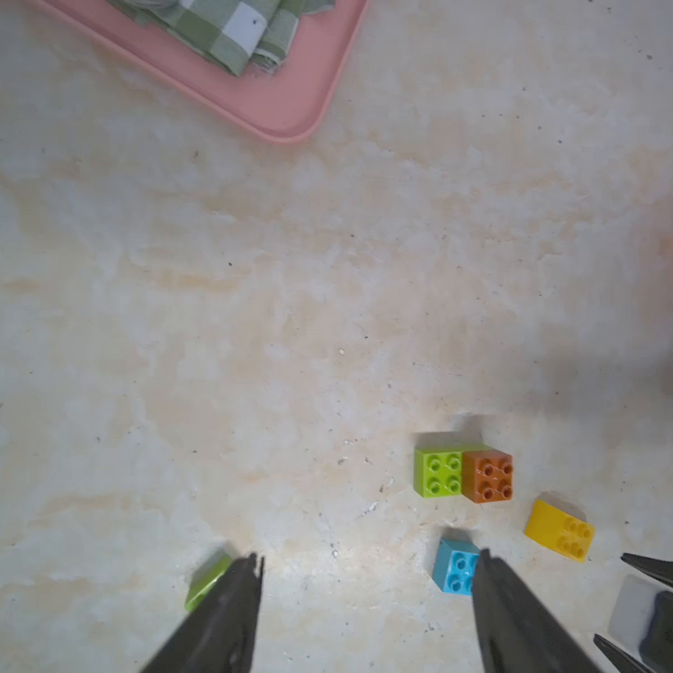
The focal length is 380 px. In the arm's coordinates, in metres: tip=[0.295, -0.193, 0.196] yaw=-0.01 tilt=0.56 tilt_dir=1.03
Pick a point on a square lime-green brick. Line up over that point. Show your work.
Square lime-green brick: pixel (436, 464)
Going straight down, the gripper lands at: (278, 429)
Error right in the picture: about 0.114 m
Error up in the picture: about -0.028 m
Picture right, in the arm's axes = (cos(yaw), sin(yaw)) = (cos(-0.01), sin(-0.01)) = (1.000, -0.010)
Picture up, in the arm's axes = (-sin(yaw), cos(yaw)) = (0.010, 1.000)
Move = error right * picture right + error up * picture up = 0.114 * (1.000, -0.010) + (-0.028) * (0.010, 1.000) = (0.114, -0.029) m
Goal = tip + move = (0.295, -0.193) + (0.114, -0.029) = (0.409, -0.222) m
Length of the move = sqrt(0.114^2 + (-0.029)^2) = 0.118 m
Lined up already (within 0.02 m)? 0.118 >= 0.02, so no
